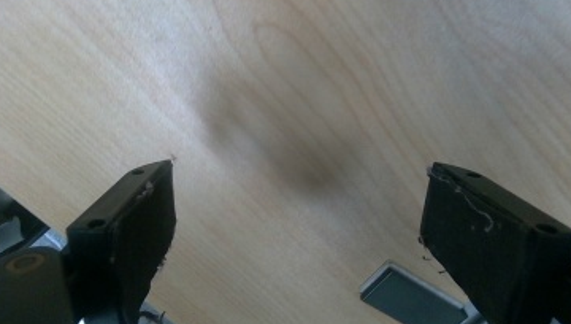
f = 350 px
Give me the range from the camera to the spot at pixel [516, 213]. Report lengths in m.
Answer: 0.072
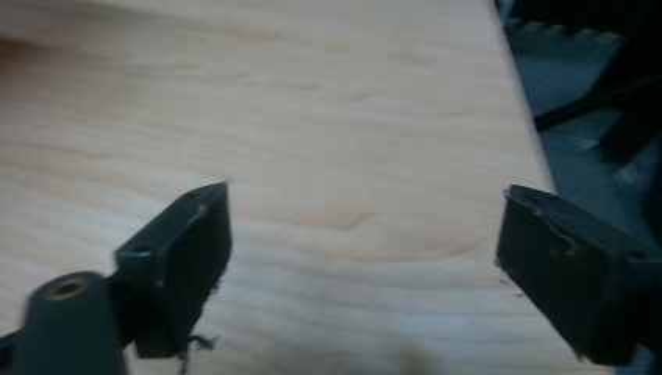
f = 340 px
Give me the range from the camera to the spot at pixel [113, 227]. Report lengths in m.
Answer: 0.142
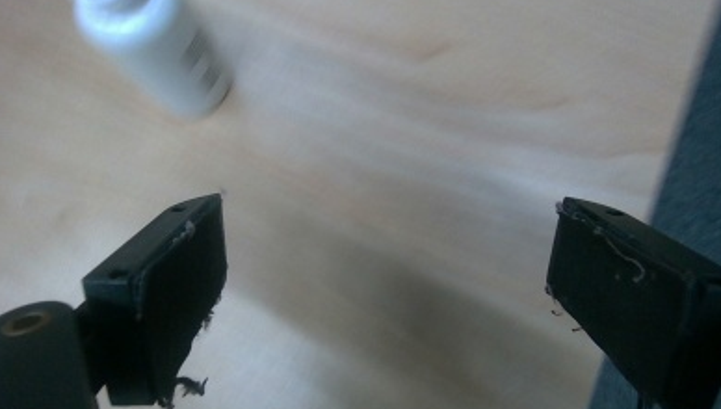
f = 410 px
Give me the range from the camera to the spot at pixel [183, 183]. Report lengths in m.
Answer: 0.152
